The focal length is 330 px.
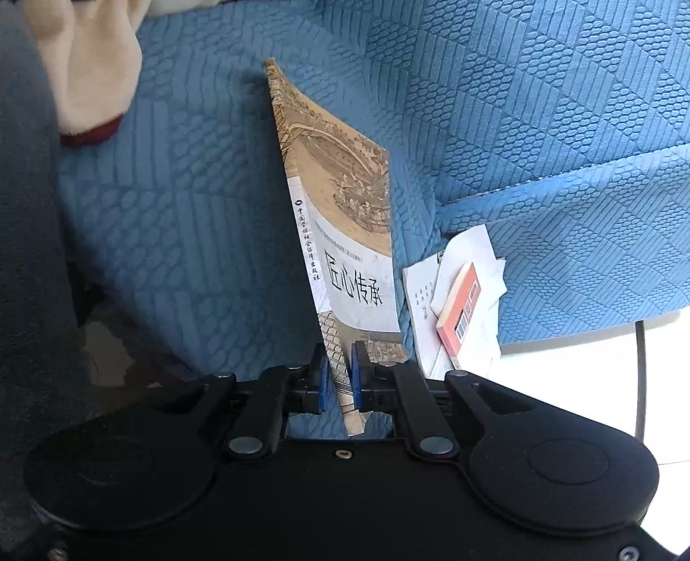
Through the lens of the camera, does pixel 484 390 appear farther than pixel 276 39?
No

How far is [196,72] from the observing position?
191 millimetres

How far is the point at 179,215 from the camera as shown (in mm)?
187

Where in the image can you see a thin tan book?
(344, 224)

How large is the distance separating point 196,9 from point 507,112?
14.44 inches

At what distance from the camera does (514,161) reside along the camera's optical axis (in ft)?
1.239

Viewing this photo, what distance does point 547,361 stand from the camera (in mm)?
625

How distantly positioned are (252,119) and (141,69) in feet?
0.329

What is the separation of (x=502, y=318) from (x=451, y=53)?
0.495 metres

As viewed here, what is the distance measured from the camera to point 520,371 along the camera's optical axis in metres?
0.655

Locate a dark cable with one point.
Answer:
(640, 381)

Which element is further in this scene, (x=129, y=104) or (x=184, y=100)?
(x=184, y=100)

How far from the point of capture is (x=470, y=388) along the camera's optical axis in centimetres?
8.7

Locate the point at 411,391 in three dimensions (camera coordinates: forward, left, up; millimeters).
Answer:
(87, -19, -31)

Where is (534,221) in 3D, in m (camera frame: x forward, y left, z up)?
(0.405, -0.270, 0.083)

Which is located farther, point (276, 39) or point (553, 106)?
point (553, 106)

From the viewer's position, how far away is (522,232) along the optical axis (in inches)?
17.02

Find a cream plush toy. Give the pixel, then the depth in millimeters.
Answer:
[95, 76], 111 millimeters

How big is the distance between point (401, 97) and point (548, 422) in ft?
1.386

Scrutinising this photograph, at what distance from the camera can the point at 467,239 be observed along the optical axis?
474mm

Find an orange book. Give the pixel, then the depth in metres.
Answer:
(459, 308), 0.463 metres

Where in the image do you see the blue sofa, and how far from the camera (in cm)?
[192,193], 19.4 cm
